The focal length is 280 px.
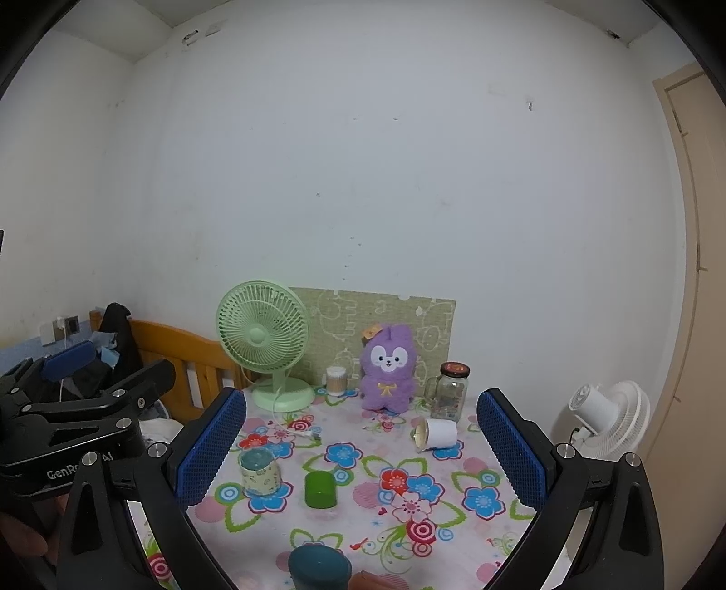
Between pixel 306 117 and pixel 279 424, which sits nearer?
pixel 279 424

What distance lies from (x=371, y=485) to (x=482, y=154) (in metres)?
0.828

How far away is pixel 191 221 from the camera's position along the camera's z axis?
76.0 centimetres

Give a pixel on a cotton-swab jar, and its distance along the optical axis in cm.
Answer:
(336, 379), 74.0 cm

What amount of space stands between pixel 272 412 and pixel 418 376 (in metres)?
0.409

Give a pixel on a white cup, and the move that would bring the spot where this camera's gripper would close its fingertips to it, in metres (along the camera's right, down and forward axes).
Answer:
(436, 434), offset (0.151, 0.211, 0.375)

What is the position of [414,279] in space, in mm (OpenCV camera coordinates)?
(140, -80, 720)

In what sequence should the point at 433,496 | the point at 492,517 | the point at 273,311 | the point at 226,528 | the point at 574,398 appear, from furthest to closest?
1. the point at 574,398
2. the point at 273,311
3. the point at 433,496
4. the point at 492,517
5. the point at 226,528

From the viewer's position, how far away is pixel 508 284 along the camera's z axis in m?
0.689

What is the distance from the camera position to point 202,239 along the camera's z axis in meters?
0.767

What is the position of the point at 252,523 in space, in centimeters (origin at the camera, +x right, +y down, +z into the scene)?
(-16.3, 32.3, 30.9)

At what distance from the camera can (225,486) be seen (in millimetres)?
374

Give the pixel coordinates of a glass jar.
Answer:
[451, 395]

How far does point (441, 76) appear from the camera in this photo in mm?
589

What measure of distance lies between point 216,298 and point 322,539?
734 mm

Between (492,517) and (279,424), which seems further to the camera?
(279,424)

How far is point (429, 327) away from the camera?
0.738 meters

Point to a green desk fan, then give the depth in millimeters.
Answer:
(266, 342), 566 millimeters

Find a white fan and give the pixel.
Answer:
[608, 417]

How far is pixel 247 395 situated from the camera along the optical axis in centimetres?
69.9

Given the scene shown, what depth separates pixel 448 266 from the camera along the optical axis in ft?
2.305

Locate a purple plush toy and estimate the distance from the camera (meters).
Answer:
(388,368), 0.672 meters

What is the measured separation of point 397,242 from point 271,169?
1.380 ft
